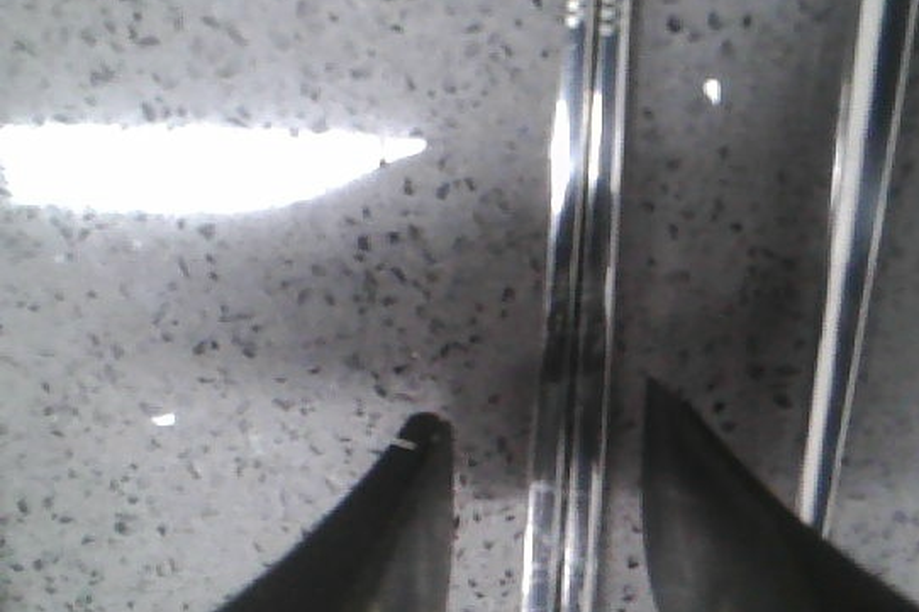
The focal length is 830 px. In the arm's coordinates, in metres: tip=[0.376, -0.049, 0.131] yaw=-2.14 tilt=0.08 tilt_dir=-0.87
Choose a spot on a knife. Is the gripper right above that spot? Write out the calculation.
Knife: pixel (860, 161)
Going straight down, the gripper lands at: (555, 420)
Error right in the image: about 0.043 m
Error up in the image: about 0.040 m
Image right, in the arm's axes = (cos(yaw), sin(yaw)) = (cos(-2.14), sin(-2.14)) = (-0.539, -0.842)
Image up, in the arm's axes = (-sin(yaw), cos(yaw)) = (0.842, -0.539)
Move = error right * image right + error up * image up = 0.043 * (-0.539, -0.842) + 0.040 * (0.842, -0.539) = (0.011, -0.058) m
Goal = tip + move = (0.376, -0.049) + (0.011, -0.058) = (0.387, -0.107) m
Distance to move = sqrt(0.011^2 + (-0.058)^2) = 0.059 m
Lined up (within 0.02 m)? 0.059 >= 0.02, so no
